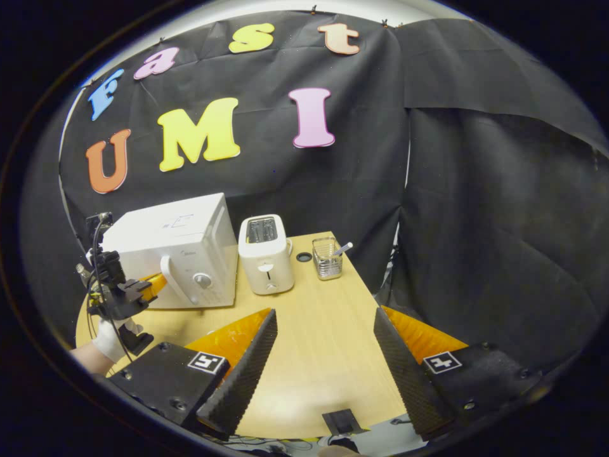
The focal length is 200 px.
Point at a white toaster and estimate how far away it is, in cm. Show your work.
Location: (264, 246)
Edges: (240, 259), (290, 250)
Size in the image = √((290 - 240)² + (259 - 250)²) = 51 px
Actual size ≈ 12.3 cm
Distance from the camera = focal length × actual size / size in the image = 200 × 12.3 / 51 = 48.2 cm
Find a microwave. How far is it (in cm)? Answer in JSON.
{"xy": [171, 238], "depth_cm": 34.6}
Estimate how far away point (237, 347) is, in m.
0.085
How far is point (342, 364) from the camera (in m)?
0.330
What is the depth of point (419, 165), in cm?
77.2
